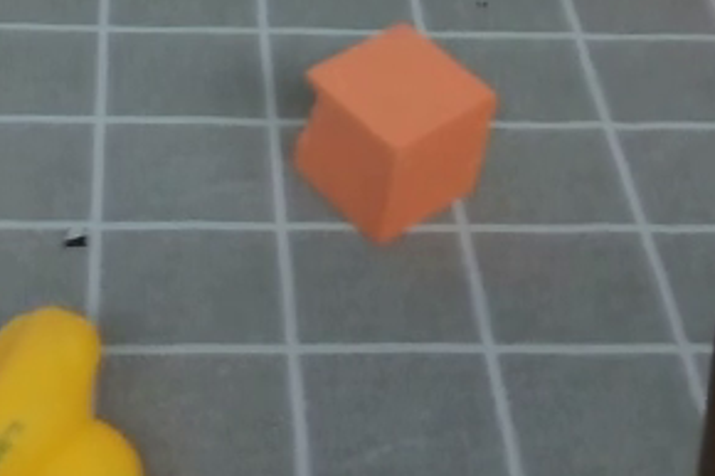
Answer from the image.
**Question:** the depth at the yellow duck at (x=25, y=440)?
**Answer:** 300 mm.

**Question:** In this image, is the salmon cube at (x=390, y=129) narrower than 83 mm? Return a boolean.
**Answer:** True

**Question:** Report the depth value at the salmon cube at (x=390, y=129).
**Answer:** 377 mm.

